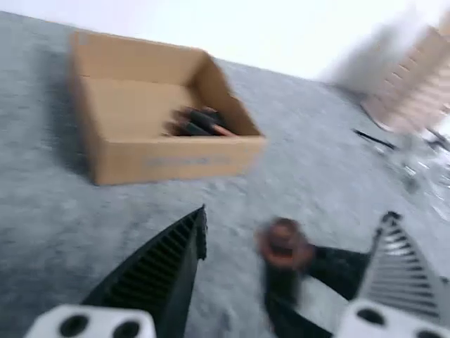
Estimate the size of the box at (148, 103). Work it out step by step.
True size ≈ 15.7 cm
Edge pixels: (76, 109), (235, 97)
Size in the image = √((235 - 76)² + (109 - 97)²) = 159 px
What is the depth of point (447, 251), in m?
0.385
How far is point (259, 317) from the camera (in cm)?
23.4
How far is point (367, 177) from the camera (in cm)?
42.7
